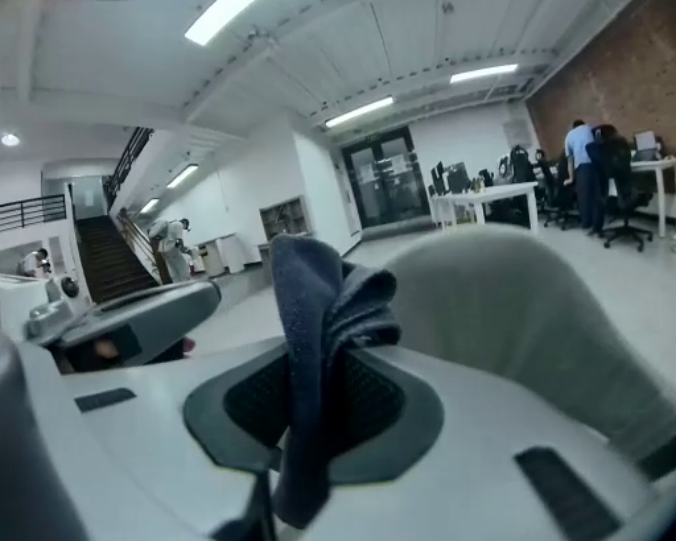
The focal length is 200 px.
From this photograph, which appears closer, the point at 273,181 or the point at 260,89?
the point at 260,89

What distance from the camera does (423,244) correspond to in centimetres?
26.9

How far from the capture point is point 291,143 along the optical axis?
2686mm

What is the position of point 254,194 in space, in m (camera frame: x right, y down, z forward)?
(-1.500, -1.341, 3.162)

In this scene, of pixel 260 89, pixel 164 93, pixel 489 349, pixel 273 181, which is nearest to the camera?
pixel 489 349

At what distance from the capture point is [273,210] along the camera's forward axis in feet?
10.152

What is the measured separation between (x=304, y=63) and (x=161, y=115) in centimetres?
196.7

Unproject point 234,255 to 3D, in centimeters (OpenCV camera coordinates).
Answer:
(-198.4, -25.2, 348.4)

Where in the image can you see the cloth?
[322, 317]

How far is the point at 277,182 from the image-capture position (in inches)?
116.42

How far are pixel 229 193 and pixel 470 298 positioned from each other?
162.83 inches

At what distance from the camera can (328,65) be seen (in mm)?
1777

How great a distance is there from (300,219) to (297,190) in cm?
47.3

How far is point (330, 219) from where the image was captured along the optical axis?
11.595 ft

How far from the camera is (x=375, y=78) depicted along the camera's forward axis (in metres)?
2.262

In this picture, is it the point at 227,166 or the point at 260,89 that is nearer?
the point at 260,89

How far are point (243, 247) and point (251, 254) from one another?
0.747ft

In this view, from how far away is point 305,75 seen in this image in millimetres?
1891
